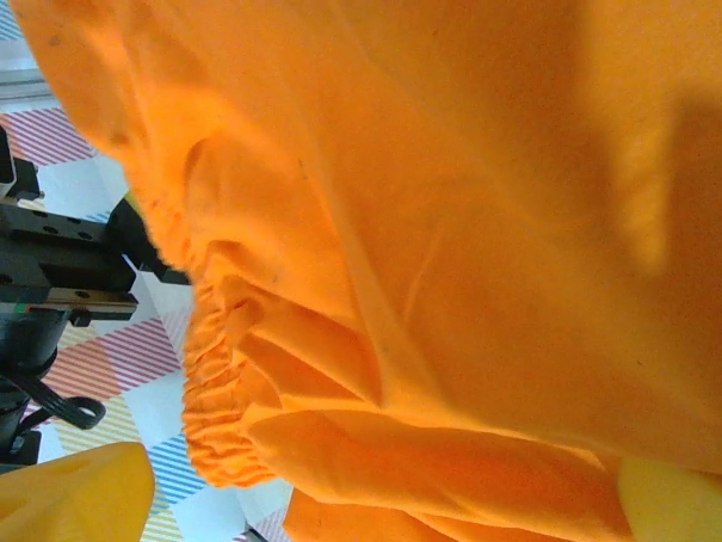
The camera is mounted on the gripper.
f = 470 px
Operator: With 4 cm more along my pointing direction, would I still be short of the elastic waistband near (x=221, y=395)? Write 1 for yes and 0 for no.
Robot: 1
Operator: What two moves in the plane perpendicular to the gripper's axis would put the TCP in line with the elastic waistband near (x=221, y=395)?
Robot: Left by 5.5 cm, then down by 3.2 cm.
